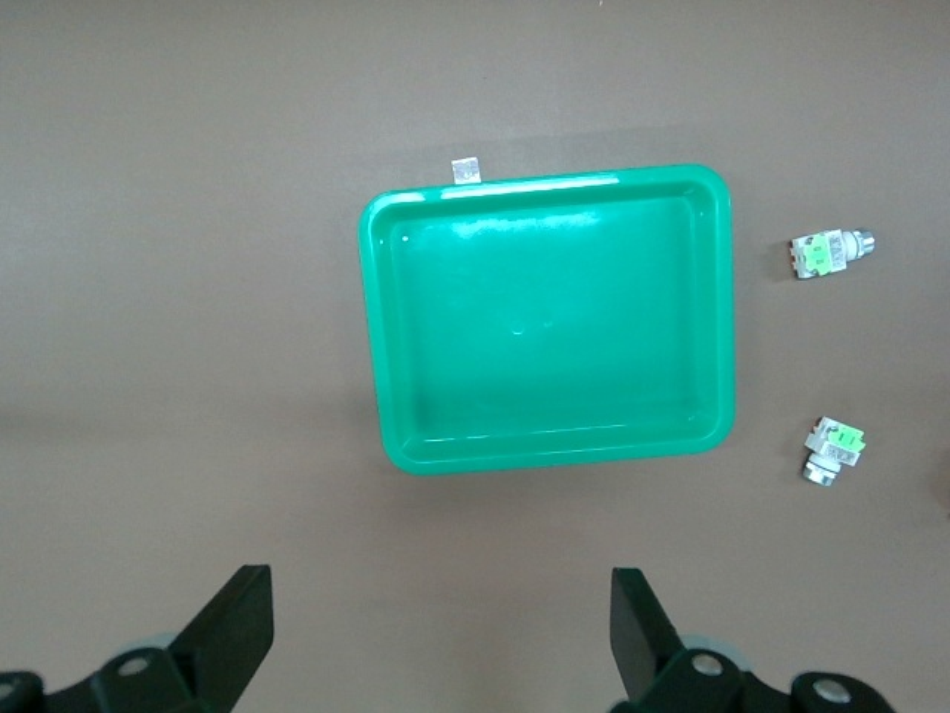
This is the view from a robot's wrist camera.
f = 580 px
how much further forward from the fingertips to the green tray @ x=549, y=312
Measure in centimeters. 40.2 centimeters.
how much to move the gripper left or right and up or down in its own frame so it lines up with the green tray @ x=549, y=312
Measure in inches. 3.1 inches right; 3.0 inches up.
